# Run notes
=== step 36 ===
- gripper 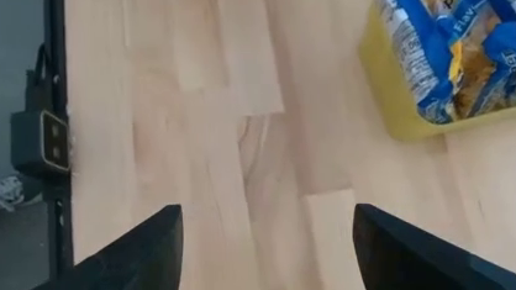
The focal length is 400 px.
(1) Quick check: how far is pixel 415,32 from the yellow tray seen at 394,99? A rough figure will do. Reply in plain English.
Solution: Taking depth into account, pixel 415,32 and the yellow tray seen at 394,99 are 3 inches apart.
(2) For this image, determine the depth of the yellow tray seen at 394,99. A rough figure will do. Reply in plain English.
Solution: Judging by eye, the yellow tray seen at 394,99 is 13 inches from the camera.
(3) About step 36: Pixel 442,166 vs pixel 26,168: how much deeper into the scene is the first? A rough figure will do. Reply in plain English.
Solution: With pixel 26,168 set to zero depth, pixel 442,166 sits at 3 inches.
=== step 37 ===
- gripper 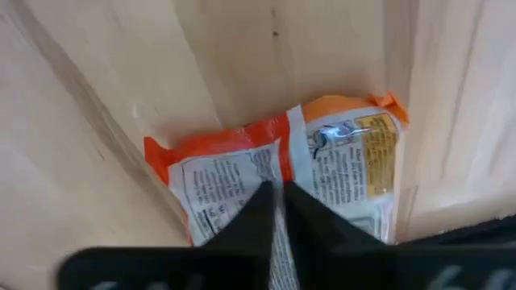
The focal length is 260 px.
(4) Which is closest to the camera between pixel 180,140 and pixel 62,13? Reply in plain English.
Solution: Checking pixel 180,140 against pixel 62,13, the one with less depth is pixel 62,13.
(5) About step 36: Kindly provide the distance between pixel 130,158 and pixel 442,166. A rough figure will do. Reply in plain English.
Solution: The straight-line distance between pixel 130,158 and pixel 442,166 is 11 inches.
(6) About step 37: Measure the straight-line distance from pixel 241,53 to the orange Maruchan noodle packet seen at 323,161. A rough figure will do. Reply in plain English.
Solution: Going straight from pixel 241,53 to the orange Maruchan noodle packet seen at 323,161 covers 2 inches.
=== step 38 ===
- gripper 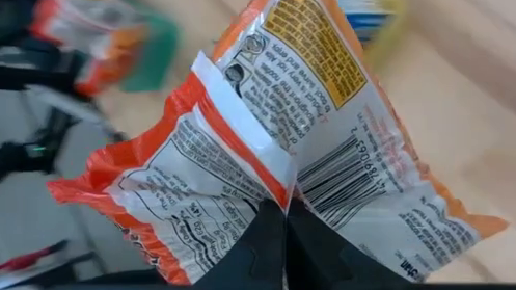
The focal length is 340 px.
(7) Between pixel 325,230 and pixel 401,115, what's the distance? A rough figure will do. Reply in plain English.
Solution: Straight-line distance, pixel 325,230 to pixel 401,115: 12 inches.
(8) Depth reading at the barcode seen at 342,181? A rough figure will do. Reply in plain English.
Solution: The estimated depth of the barcode seen at 342,181 from the camera is 5 inches.
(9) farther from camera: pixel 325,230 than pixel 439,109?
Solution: No.
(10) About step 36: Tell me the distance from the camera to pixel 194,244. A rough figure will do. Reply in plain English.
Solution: Pixel 194,244 sits 13 inches from the camera.
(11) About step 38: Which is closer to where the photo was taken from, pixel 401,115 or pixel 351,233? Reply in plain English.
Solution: Of pixel 351,233 and pixel 401,115, the one nearer the lens is pixel 351,233.
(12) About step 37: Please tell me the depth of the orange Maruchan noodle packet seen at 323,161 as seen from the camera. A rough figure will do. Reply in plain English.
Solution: From where the picture was taken, the orange Maruchan noodle packet seen at 323,161 is about 4 inches away.
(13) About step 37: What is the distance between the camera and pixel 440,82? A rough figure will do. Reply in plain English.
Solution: Relative to the camera, pixel 440,82 sits at a depth of 5 inches.
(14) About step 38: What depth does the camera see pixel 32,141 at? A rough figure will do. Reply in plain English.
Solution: The camera's distance to pixel 32,141 comes out to 31 inches.
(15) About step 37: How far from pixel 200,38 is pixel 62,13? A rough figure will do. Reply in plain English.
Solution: The actual distance between pixel 62,13 and pixel 200,38 is close to 2 inches.
